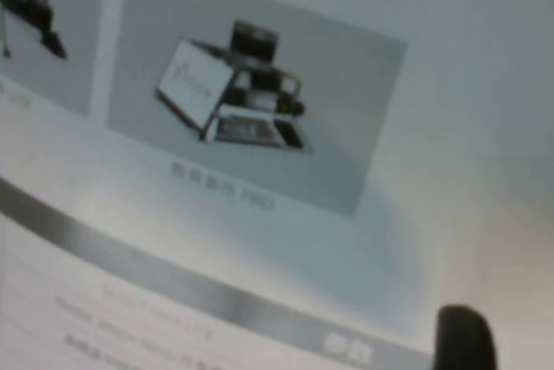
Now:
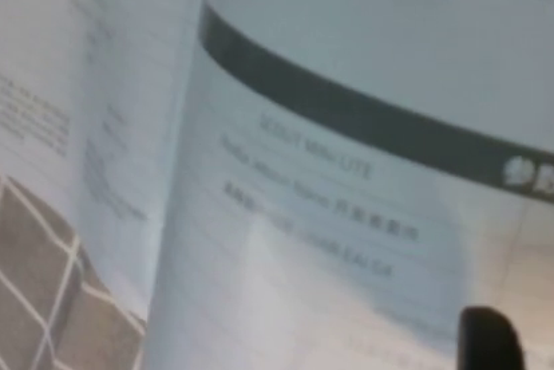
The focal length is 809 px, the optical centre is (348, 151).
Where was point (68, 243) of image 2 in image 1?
out of view
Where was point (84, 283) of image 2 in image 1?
out of view
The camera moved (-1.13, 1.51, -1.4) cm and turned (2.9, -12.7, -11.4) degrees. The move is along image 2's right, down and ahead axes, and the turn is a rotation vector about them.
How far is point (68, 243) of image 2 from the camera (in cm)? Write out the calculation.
Same point in image 1: out of view, so can't triangulate
Estimated depth ≈ 30.1 cm
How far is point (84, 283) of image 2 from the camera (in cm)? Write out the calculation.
Same point in image 1: out of view, so can't triangulate
Estimated depth ≈ 29.8 cm
